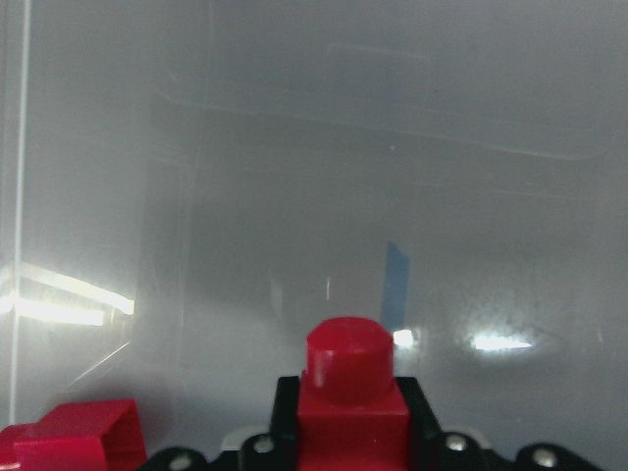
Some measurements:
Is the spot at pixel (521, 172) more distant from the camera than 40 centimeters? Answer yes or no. no
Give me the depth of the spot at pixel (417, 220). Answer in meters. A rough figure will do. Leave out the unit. 0.19
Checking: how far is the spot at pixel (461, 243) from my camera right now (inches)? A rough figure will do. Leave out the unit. 7
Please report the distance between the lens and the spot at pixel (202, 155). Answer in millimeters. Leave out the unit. 193
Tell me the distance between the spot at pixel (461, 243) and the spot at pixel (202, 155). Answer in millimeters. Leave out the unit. 115
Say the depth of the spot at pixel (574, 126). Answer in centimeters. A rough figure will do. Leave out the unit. 18
